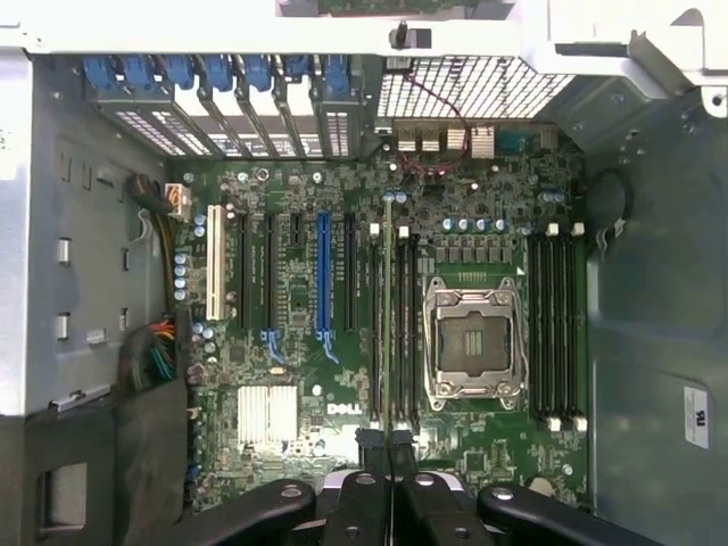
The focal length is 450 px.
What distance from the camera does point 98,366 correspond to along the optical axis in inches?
10.04

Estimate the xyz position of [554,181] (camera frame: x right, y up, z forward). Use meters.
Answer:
(0.153, 0.077, 0.356)

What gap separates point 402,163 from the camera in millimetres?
353

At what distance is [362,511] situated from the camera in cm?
8.6

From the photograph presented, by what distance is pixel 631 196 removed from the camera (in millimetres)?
295

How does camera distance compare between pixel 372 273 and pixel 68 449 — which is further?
pixel 372 273

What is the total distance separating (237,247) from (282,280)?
4.4 centimetres

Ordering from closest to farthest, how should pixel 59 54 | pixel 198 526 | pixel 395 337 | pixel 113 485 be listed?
1. pixel 198 526
2. pixel 59 54
3. pixel 113 485
4. pixel 395 337

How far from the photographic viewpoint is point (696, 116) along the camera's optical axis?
22.3 centimetres

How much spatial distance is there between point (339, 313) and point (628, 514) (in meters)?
0.242

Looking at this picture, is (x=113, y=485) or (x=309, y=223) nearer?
(x=113, y=485)

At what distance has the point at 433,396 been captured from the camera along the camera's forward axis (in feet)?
1.135

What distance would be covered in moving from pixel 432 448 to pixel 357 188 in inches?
8.31

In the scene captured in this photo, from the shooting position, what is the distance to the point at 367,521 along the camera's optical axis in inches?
3.25

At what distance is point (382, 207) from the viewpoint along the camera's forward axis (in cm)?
35.1

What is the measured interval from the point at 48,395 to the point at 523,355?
0.305 m

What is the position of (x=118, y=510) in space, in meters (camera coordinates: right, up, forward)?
(-0.126, -0.120, 0.229)
